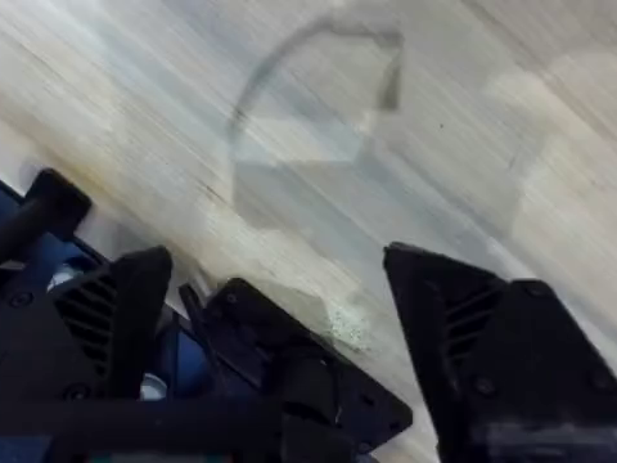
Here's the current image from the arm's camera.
The distance from the camera to pixel <255, 194> is 34.4 centimetres.
From the look of it, pixel <239, 160> is 33.3 centimetres from the camera.
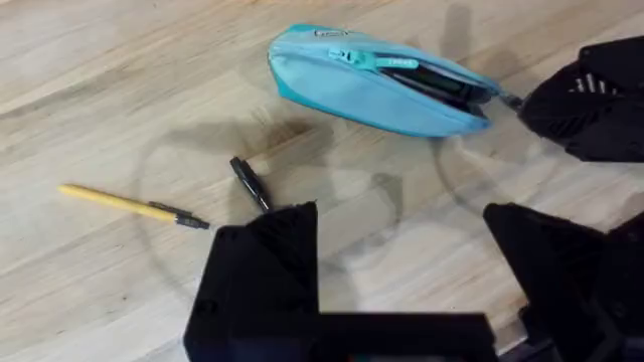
The distance from the camera to pixel <89, 106> is 36.4 centimetres.
From the look of it, pixel <374, 206> is 42.4 centimetres from the camera.
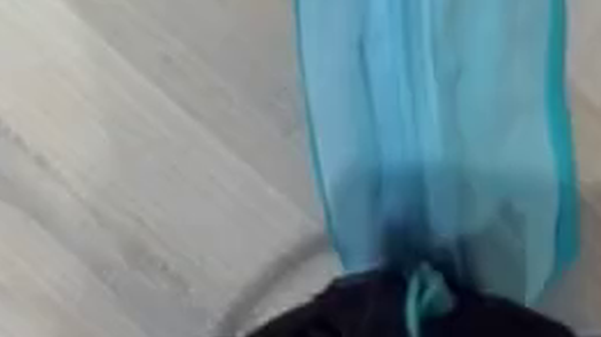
The distance from the camera to pixel <74, 237> is 30.4 centimetres.
From the look of it, pixel <232, 49> is 29.6 centimetres from the camera.
